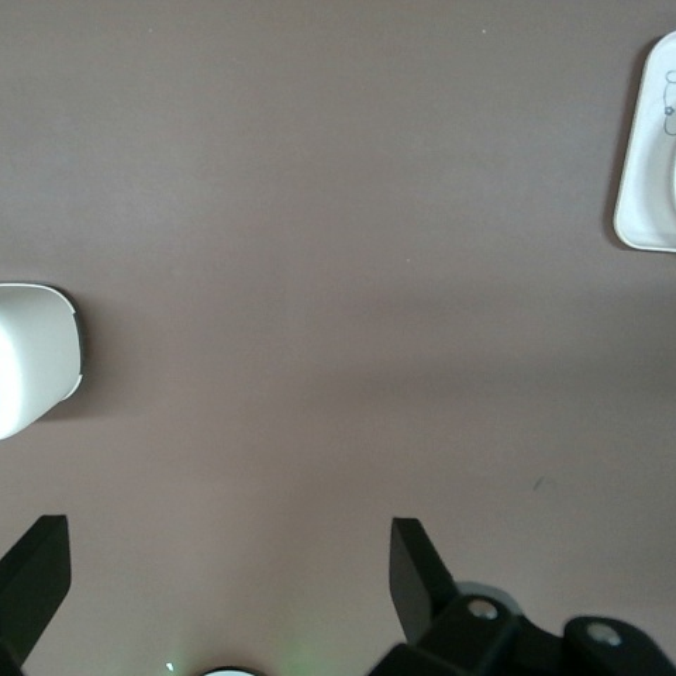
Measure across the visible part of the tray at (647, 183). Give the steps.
Physical span ≈ 21.3 cm
Edge pixels: (661, 38), (661, 249)
Apparent span = 249 − 38 = 211 px
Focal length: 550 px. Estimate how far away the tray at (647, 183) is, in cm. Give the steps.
Distance = focal length × physical span / apparent span = 550 × 21.3 / 211 = 55.5 cm
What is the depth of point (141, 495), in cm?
66.0
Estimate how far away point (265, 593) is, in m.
0.684
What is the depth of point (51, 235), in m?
0.600
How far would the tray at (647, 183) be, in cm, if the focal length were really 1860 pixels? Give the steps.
Distance = focal length × physical span / apparent span = 1860 × 21.3 / 211 = 187.8 cm
